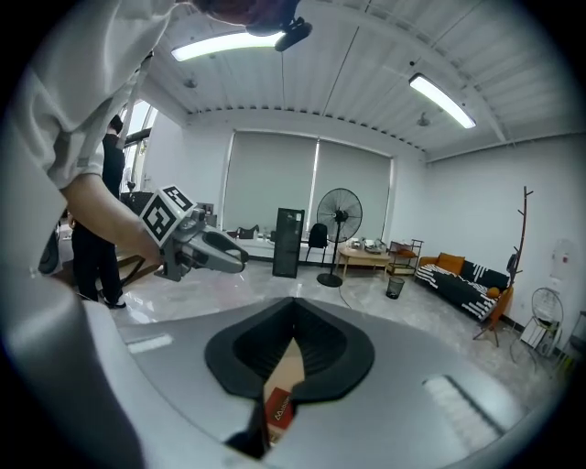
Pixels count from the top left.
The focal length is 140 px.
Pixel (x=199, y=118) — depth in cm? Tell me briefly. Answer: Close to 206 centimetres.
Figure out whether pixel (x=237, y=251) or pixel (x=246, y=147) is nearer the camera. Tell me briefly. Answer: That's pixel (x=237, y=251).
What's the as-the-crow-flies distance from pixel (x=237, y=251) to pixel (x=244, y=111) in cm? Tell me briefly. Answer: Approximately 310 centimetres.
